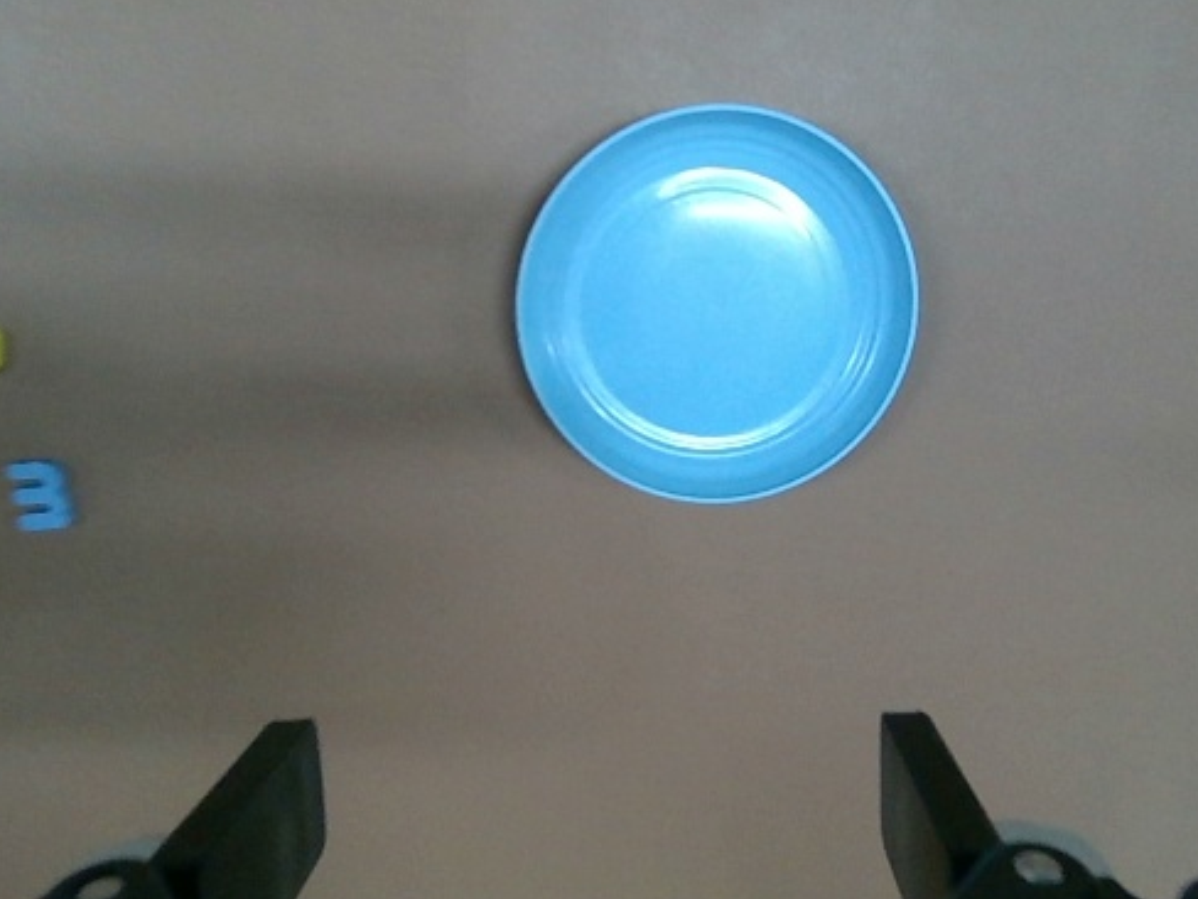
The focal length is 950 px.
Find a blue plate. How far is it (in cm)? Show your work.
Pixel: (722, 298)
Endpoints: (575, 445), (859, 160)
Apparent size = sqrt((859 - 575)^2 + (445 - 160)^2) = 402 px
Real size: about 19.6 cm
Depth = focal length * real size / apparent size = 950 * 19.6 / 402 = 46.3 cm
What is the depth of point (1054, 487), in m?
0.520
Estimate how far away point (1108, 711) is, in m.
0.556
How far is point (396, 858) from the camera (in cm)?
55.2
